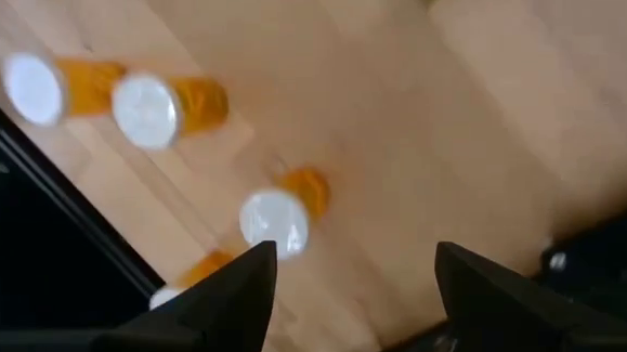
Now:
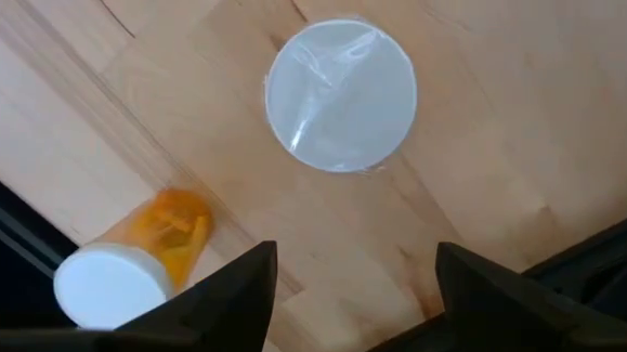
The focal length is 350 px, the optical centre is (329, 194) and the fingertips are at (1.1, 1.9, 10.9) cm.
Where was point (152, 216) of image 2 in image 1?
[205, 268]
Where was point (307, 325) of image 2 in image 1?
[302, 346]
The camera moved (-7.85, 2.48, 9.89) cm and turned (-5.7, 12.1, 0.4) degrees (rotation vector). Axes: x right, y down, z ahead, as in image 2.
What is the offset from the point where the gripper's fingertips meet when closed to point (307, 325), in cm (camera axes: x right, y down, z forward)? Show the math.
In image 1: (302, 346)
Lens distortion: small
Without the rotation = (302, 346) rotated by (5.7, -12.1, -0.4) degrees = (229, 311)
Parallax in x = 229 - 307 = -78 px
Pixels from centre = 229 - 329 = -100 px
Depth = (focal length * move right - pixels from centre * move ahead) / parallax = (350 * (-7.85) - (-100) * 9.89) / (-78) = (-2747.5 - (-989)) / (-78) = -1758.5 / (-78) = 22.5 cm
Right of the camera = (x - centre x) * depth / focal length = (307 - 329) * 22.5 / 350 = -1.4 cm
Down from the camera = (y - centre y) * depth / focal length = (325 - 194) * 22.5 / 350 = 8.4 cm
Offset = (right, down, depth) - fingertips = (-1.4, 8.4, 22.5) - (1.1, 1.9, 10.9) = (-2.5, 6.5, 11.6) cm
Between the fingers? no
